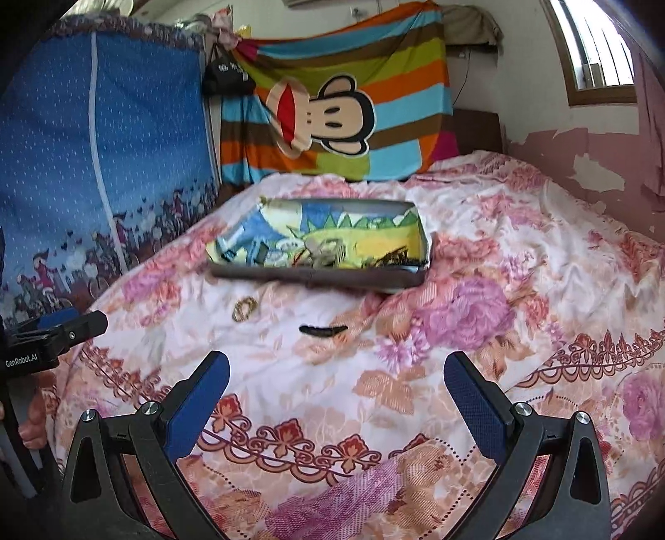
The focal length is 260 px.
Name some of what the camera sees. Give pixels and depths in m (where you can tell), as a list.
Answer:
- floral bedspread (519, 257): 0.324 m
- gold bracelet (243, 309)

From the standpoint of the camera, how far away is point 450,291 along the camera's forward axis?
290 mm

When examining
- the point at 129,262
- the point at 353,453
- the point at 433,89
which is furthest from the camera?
the point at 433,89

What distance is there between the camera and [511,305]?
0.254 metres

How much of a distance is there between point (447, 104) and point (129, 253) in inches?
72.45

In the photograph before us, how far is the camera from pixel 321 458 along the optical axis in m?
0.149

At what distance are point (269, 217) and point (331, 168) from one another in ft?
2.818

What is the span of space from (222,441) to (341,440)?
8.8 cm

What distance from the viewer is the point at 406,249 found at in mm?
411

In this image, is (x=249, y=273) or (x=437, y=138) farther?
(x=437, y=138)

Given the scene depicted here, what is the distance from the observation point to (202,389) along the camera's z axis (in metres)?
0.081

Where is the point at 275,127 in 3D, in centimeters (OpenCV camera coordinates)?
(-35.3, -92.1, 131.0)

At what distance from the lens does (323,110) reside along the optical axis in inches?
54.61

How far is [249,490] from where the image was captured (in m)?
0.115

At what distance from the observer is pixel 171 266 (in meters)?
0.448

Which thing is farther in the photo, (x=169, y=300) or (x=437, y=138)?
(x=437, y=138)

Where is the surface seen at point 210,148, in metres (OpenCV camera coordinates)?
(-0.736, -0.781, 1.242)

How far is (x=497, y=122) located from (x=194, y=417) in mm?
2155
